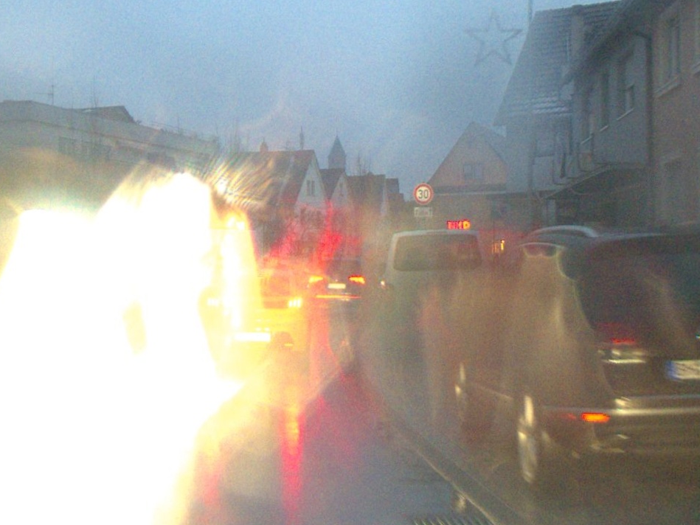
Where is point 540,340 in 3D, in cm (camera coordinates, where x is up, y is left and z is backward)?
(-48, -124, -788)

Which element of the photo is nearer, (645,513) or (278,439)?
(645,513)

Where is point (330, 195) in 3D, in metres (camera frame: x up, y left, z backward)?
(1.94, 0.58, -35.87)

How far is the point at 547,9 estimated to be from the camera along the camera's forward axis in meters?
51.4

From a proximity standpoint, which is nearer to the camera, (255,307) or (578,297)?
(578,297)

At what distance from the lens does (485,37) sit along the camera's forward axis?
1048 inches

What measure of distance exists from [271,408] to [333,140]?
19036 mm

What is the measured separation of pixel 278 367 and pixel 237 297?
1.15 metres

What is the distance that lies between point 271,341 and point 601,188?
52.3 ft

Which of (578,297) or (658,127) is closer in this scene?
(578,297)

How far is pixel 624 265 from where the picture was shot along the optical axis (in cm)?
744

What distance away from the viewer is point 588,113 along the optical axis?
114 ft

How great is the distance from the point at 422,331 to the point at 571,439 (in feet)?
39.6

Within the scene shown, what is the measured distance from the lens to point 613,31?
2844 centimetres

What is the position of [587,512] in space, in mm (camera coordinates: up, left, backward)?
(-1462, -1450, -7403)

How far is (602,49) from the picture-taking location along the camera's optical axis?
3122 cm

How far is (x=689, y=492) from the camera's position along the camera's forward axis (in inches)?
309

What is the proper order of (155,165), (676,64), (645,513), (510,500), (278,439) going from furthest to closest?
(155,165) → (676,64) → (278,439) → (510,500) → (645,513)

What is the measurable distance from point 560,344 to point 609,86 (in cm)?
2546

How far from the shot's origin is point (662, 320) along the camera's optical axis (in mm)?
7349

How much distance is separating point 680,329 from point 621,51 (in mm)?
23361

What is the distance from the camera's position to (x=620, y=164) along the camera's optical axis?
29.9 m

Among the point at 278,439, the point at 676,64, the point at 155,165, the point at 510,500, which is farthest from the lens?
the point at 155,165
